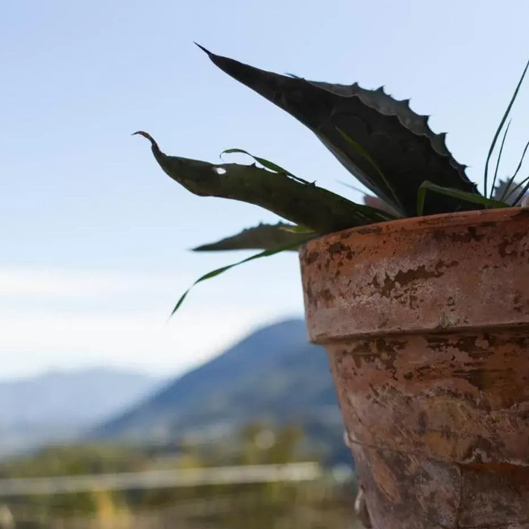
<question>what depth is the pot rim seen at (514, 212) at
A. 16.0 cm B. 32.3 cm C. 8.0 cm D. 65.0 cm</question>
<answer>D</answer>
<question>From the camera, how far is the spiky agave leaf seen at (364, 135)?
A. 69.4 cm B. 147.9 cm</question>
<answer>A</answer>
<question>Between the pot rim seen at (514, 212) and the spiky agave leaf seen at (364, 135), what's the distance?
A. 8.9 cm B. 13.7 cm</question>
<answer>A</answer>
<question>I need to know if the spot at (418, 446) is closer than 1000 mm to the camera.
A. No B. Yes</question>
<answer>B</answer>
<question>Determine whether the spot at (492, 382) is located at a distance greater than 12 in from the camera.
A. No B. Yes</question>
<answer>B</answer>
